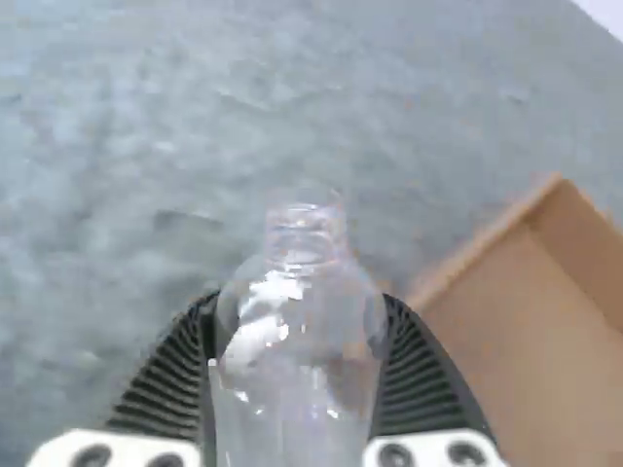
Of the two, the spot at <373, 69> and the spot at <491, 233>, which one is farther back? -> the spot at <373, 69>
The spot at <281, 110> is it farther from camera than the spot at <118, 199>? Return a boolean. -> true
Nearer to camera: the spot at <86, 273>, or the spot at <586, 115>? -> the spot at <86, 273>
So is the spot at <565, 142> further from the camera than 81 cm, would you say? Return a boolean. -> false
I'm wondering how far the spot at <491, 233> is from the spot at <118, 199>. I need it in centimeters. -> 20.1 cm
